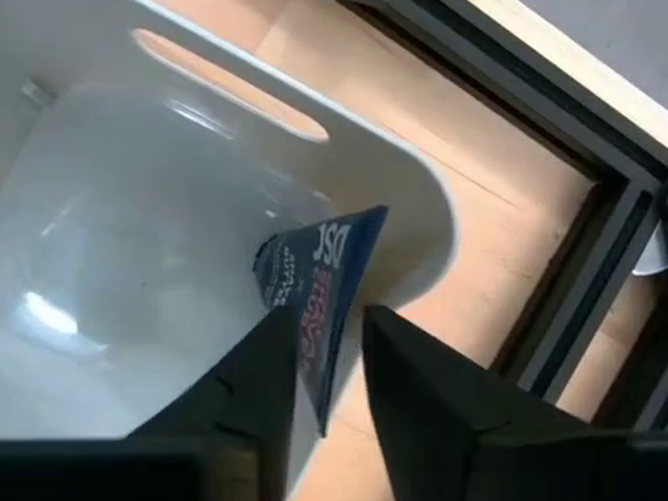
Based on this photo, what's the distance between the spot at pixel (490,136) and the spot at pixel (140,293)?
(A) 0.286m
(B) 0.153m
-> (B)
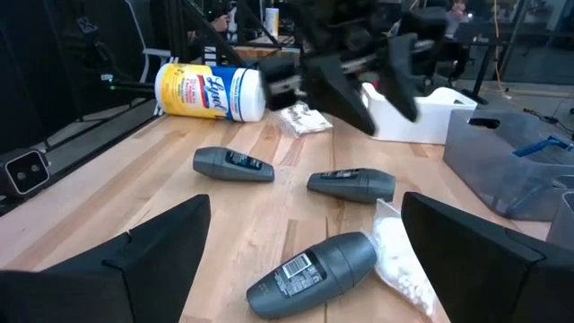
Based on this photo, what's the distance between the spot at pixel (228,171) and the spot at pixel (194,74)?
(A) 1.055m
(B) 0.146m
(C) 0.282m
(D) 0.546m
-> (C)
